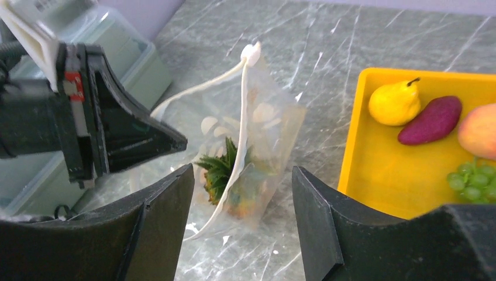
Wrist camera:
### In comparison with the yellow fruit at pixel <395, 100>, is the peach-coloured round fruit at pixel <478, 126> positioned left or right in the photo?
right

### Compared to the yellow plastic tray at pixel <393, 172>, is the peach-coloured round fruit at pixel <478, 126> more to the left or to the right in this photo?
right

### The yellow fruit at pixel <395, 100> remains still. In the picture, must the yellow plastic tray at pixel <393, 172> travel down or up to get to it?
up

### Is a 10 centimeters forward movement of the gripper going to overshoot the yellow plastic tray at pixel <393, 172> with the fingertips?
No

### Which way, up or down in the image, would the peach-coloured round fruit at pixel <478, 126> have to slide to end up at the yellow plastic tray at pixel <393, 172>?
down

